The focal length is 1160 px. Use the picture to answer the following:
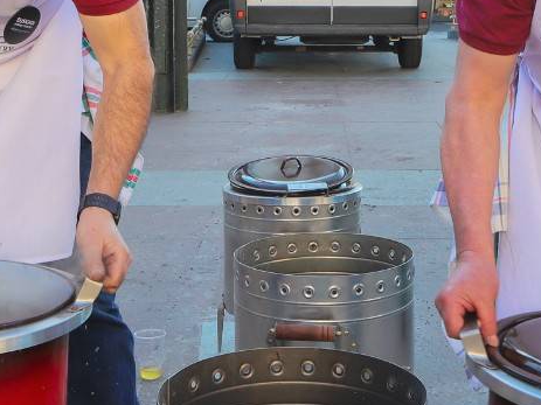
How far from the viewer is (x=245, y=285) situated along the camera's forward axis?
2.79 m

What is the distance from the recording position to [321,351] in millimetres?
2266

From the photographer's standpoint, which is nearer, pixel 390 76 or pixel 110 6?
pixel 110 6

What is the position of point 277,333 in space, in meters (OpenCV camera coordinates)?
(0.02, 0.28, 2.55)

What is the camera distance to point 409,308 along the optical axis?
2865 millimetres

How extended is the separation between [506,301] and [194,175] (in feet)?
16.2

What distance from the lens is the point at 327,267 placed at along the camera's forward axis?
9.98 feet

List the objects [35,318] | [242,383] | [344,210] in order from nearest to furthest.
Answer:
[35,318] < [242,383] < [344,210]

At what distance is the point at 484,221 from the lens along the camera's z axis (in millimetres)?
2143

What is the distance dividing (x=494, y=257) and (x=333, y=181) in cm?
128

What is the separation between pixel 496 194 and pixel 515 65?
0.30 metres

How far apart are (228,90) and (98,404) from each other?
8.78 meters

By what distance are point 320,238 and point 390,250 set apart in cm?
19

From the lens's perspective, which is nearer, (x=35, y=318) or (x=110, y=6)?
(x=35, y=318)

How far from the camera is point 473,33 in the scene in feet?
6.93

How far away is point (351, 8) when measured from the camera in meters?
12.0

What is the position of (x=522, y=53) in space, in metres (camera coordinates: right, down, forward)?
(0.50, -0.30, 2.28)

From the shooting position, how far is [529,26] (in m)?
2.12

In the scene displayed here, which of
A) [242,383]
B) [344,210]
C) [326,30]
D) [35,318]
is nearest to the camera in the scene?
[35,318]

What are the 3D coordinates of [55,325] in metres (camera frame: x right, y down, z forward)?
(-0.35, 0.20, 1.91)

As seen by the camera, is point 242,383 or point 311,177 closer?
point 242,383

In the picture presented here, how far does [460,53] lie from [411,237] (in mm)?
3486

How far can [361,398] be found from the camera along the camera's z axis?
7.38 ft
